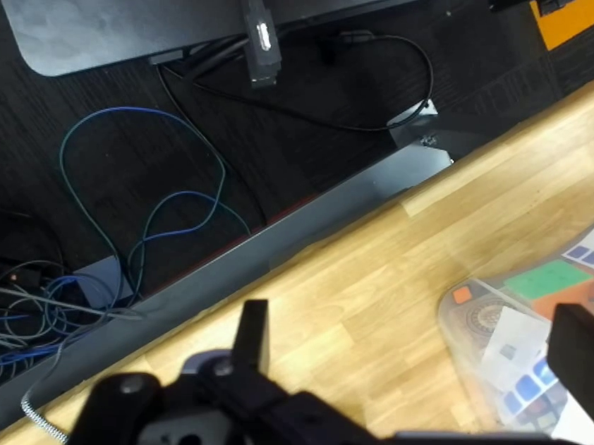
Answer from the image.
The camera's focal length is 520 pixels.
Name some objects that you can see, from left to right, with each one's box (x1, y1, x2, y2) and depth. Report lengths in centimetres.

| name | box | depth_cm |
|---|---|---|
| blue cable | [44, 274, 119, 335] | 116.4 |
| blue cable | [59, 106, 226, 303] | 117.5 |

